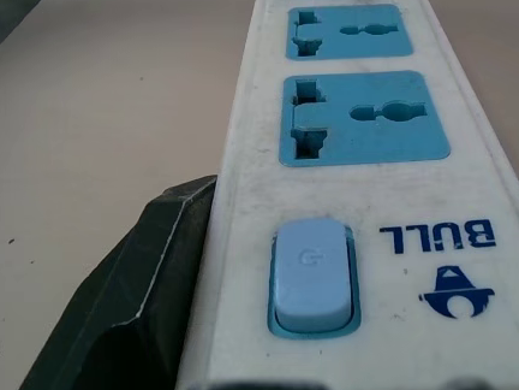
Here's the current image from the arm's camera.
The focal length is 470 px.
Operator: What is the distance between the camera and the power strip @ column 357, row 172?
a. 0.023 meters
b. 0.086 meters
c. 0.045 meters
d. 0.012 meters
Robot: b
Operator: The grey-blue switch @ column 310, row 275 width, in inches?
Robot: 0.4 inches
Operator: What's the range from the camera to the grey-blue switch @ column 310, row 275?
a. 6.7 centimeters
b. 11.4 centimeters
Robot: a
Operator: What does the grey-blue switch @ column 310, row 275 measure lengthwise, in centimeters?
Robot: 1.7 centimeters
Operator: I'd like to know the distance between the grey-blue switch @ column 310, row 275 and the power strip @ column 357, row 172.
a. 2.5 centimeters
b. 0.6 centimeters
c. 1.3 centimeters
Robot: a
